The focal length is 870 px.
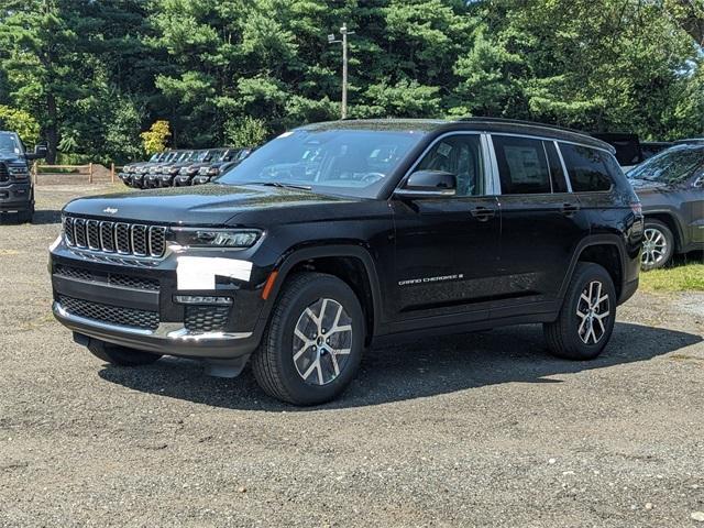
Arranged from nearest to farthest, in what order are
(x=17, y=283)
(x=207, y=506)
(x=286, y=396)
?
(x=207, y=506) → (x=286, y=396) → (x=17, y=283)

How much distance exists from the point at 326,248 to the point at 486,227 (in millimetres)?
1507

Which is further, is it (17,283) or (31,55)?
(31,55)

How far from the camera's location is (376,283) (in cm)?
562

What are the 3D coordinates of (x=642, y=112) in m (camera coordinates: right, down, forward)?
(17.41, -9.05, 52.16)

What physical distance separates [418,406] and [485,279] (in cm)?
126

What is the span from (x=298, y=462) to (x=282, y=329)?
0.99 meters

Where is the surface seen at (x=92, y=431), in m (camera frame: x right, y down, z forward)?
(-1.41, 0.91, 4.73)

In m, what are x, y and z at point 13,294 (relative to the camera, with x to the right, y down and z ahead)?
(-3.56, 0.32, 9.18)

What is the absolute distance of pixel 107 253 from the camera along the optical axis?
17.4ft

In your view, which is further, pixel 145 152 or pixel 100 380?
pixel 145 152

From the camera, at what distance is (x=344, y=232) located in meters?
5.41

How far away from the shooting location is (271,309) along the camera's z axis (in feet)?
16.7

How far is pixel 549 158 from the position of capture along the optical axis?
7125mm

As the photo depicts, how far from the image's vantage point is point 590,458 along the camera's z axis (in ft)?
15.1

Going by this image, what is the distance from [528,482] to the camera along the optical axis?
420cm

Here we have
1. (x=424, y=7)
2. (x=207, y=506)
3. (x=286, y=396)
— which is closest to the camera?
(x=207, y=506)

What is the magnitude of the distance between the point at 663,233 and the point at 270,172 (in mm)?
8066

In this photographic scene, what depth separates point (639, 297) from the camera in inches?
428

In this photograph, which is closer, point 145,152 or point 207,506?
point 207,506

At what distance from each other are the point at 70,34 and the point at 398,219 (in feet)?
163

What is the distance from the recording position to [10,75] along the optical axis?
173 feet

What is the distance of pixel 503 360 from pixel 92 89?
169 feet
